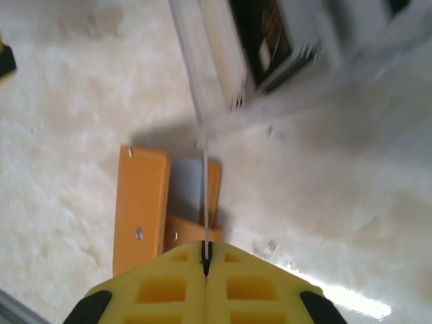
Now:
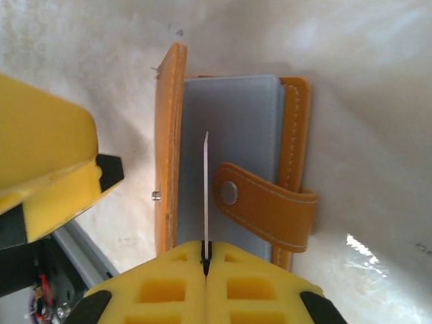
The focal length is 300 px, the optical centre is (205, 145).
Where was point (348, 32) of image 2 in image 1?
[97, 137]
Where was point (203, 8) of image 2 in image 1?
[42, 120]
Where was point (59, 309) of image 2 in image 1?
out of view
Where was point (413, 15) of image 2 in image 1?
[113, 133]
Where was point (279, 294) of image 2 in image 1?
on the gripper
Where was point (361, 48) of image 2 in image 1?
[101, 144]
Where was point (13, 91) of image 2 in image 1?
out of view
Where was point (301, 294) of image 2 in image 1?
on the gripper
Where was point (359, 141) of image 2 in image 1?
[105, 181]
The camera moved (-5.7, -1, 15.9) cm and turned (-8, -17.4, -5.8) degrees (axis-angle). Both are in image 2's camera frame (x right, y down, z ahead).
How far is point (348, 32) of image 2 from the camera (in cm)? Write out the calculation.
In image 1: (97, 137)
Lens distortion: small
Without the rotation = (97, 137) rotated by (8, 17.4, 5.8) degrees = (195, 90)
Disparity in x = 195 - 348 = -153 px
Pixels from centre = 195 - 205 = -10 px
Depth = (focal length × move right - pixels from centre × move ahead) / disparity = (300 × (-5.7) - (-10) × 15.9) / (-153) = (-1710 - (-159)) / (-153) = -1551 / (-153) = 10.1 cm
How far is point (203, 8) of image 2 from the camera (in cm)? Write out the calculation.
In image 1: (42, 120)
Lens distortion: small
Without the rotation = (42, 120) rotated by (8, 17.4, 5.8) degrees = (149, 71)
Disparity in y = 71 - 8 = 63 px
Pixels from centre = 71 - 145 = -74 px
Depth = (focal length × move down - pixels from centre × move ahead) / disparity = (300 × (-1) - (-74) × 15.9) / 63 = (-300 - (-1176.6)) / 63 = 876.6 / 63 = 13.9 cm
